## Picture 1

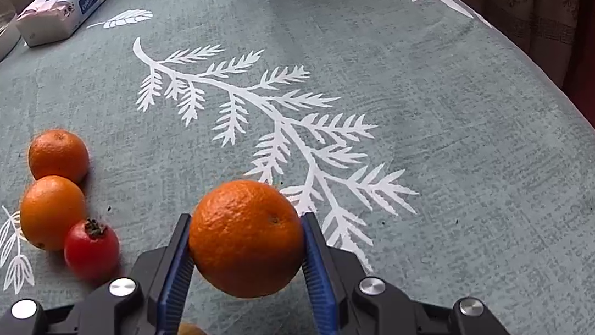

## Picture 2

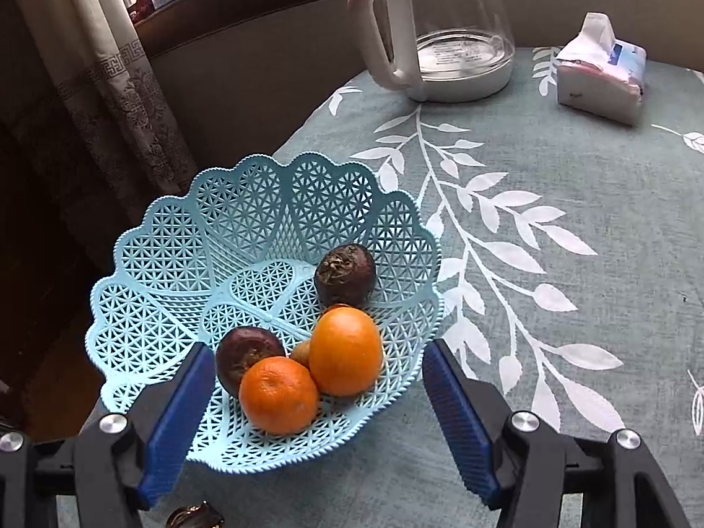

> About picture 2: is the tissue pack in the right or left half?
Right.
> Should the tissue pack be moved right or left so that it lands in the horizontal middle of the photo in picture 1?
Right.
